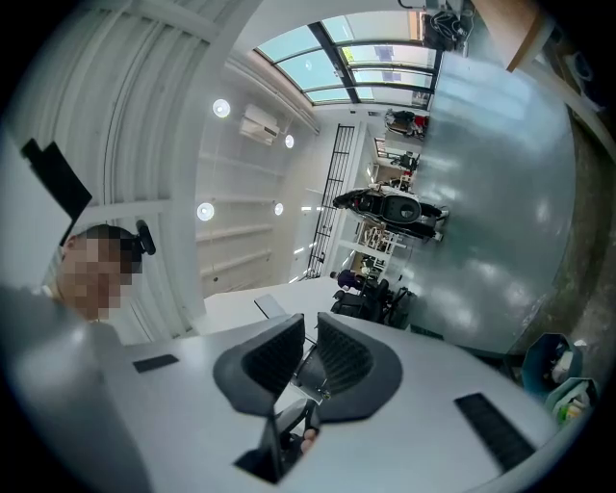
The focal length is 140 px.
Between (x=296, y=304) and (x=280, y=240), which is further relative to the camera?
(x=280, y=240)

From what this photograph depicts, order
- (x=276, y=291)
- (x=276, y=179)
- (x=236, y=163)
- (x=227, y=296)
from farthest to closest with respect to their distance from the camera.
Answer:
(x=276, y=179), (x=236, y=163), (x=276, y=291), (x=227, y=296)

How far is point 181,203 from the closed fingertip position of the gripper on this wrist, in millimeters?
1720

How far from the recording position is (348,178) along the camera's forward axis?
5.61 m

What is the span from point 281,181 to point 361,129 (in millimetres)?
4227

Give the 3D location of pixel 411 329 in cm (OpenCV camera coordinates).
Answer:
(41.1, 35.1, 45.5)

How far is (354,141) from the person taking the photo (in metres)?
5.08

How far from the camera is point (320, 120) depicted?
532.2 cm

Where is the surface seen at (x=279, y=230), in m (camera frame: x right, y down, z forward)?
(-1.478, -0.583, 7.327)

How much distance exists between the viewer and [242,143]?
4388 mm

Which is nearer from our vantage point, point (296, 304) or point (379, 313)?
point (379, 313)

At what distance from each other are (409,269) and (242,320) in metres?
3.44

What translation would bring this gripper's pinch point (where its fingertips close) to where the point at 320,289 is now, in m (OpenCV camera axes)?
(0.353, 1.364, 4.096)

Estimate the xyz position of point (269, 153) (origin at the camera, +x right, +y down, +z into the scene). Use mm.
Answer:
(-1624, -3735, 5477)

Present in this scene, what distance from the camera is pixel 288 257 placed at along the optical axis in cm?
753.0

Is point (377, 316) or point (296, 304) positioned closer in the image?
point (377, 316)

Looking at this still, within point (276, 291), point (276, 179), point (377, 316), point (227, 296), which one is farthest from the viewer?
point (276, 179)

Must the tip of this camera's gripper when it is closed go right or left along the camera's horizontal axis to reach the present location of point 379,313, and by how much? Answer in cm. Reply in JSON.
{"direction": "right", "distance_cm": 94.8}

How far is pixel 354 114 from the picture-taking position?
14.122 ft

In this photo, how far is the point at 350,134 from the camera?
5.14m

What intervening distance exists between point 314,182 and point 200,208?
4841 mm

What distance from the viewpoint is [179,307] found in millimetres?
1559

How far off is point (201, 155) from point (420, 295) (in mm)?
6168

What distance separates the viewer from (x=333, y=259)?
6810 mm

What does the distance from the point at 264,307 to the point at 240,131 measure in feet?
17.57

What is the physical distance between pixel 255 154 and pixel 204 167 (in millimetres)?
2059

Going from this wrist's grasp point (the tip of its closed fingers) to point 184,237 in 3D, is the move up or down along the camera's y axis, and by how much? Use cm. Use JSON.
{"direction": "up", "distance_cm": 10.3}
